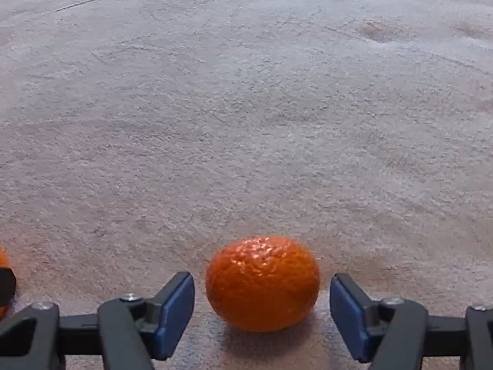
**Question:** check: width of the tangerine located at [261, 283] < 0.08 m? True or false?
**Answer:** True.

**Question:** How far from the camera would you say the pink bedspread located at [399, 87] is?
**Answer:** 0.29 m.

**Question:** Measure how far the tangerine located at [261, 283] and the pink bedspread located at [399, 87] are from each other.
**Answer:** 0.20 m.

